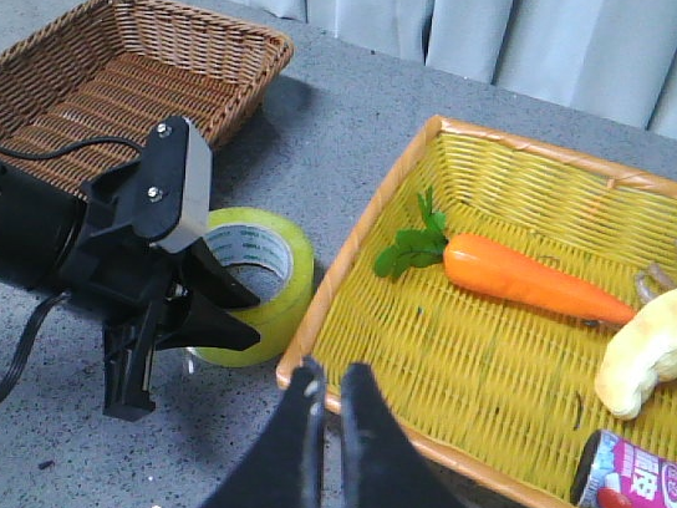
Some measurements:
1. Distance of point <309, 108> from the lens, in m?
0.633 m
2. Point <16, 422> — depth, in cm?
39.8 cm
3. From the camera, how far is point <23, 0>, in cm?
75.9 cm
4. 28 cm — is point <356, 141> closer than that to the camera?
nope
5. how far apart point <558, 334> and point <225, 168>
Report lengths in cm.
32.2 cm
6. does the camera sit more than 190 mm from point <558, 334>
yep
